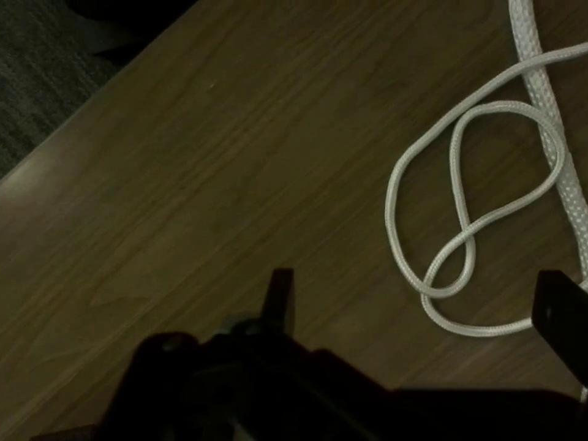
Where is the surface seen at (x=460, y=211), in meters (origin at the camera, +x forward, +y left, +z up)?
(0.288, -0.110, 0.006)

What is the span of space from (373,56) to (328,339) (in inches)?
7.51

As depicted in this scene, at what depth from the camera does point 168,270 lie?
31.0cm

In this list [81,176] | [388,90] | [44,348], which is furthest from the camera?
[44,348]

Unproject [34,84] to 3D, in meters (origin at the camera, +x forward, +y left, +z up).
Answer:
(0.964, 0.525, 0.277)

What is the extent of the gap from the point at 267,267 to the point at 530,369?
203 millimetres

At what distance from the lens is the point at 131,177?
11.78 inches

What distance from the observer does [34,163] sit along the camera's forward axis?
302mm

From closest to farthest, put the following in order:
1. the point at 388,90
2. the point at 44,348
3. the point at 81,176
the point at 388,90, the point at 81,176, the point at 44,348

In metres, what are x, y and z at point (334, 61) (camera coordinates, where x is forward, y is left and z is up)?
(0.278, -0.026, 0.099)

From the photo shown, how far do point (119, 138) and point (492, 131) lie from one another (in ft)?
0.783

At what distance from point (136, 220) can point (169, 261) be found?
34 millimetres

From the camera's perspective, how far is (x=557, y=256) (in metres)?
0.295

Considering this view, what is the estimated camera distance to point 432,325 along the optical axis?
309 mm

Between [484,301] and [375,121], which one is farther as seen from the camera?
[484,301]

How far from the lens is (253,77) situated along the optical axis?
282mm

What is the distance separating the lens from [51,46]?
3.113 feet

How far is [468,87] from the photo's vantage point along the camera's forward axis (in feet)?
0.909

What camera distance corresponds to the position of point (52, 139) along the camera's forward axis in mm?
299

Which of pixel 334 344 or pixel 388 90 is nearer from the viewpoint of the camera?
pixel 388 90

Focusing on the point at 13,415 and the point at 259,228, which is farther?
the point at 13,415

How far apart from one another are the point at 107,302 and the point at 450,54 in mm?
278

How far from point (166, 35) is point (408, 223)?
19.3 cm
